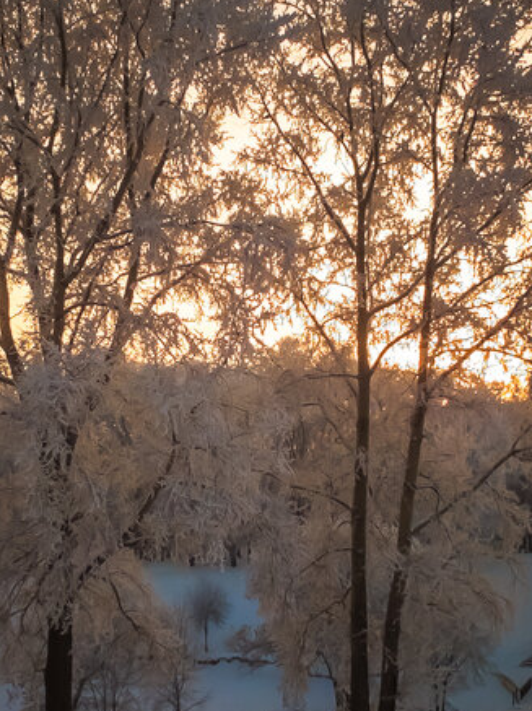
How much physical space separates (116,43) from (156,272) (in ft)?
10.6

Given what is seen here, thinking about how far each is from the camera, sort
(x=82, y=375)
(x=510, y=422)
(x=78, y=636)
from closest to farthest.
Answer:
1. (x=82, y=375)
2. (x=78, y=636)
3. (x=510, y=422)

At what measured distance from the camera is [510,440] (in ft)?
47.8

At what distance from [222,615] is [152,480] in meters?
48.4

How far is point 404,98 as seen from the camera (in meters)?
12.9

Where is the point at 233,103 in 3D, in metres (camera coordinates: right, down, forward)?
(-0.47, -3.50, 11.44)

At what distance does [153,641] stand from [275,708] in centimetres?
3487

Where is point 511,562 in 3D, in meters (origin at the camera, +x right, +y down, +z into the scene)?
(4.31, 3.66, 14.62)

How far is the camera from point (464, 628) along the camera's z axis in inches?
534

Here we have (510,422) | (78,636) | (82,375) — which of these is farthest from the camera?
(510,422)

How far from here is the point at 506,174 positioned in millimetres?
12262

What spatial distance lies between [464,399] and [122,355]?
19.7 feet

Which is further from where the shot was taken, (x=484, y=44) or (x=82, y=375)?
(x=484, y=44)

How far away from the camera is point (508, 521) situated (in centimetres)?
1394

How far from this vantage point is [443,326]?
13.0 metres

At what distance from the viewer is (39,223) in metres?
10.1

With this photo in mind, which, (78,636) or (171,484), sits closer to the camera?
(171,484)

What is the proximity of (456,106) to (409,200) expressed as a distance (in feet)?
5.24

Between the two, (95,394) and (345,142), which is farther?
(345,142)

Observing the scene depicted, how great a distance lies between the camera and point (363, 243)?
13130 millimetres

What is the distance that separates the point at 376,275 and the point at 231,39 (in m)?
4.32

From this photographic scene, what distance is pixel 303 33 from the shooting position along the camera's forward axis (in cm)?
1252

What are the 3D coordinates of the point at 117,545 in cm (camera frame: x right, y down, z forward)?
(-180, 231, 967)
